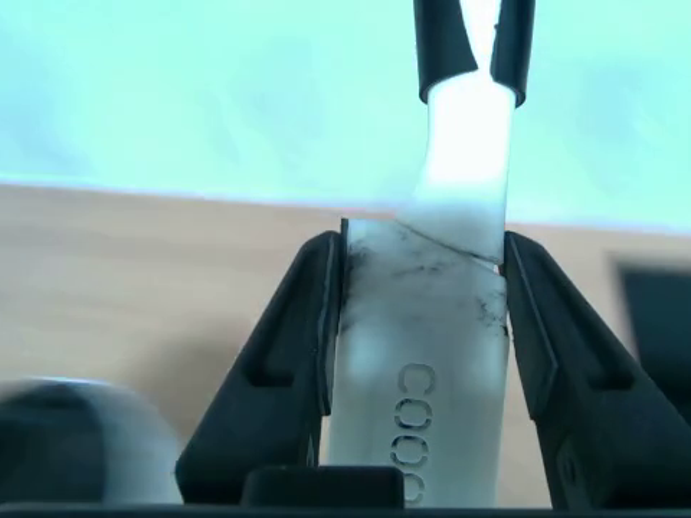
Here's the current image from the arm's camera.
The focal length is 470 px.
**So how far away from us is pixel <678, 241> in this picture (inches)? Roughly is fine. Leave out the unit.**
22

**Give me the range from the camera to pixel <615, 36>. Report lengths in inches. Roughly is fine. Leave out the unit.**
16

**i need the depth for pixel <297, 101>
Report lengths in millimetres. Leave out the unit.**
560

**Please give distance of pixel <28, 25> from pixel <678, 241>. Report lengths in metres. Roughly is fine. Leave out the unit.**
0.82

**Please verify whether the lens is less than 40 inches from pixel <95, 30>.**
Yes.

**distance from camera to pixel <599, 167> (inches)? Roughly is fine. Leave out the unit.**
20

